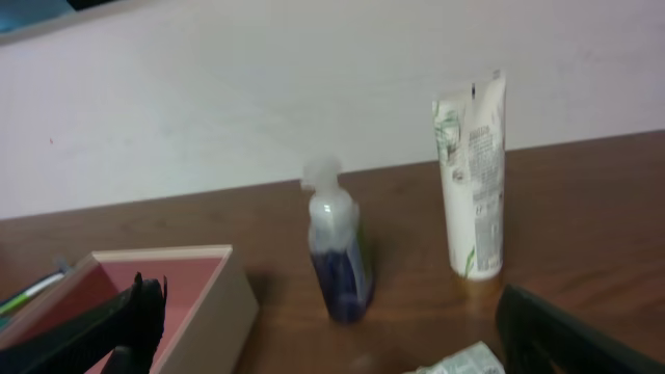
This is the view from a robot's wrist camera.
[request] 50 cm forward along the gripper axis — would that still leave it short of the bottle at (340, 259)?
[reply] no
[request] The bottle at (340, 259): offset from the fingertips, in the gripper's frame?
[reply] right by 0.9 cm, then down by 11.8 cm, then forward by 18.1 cm
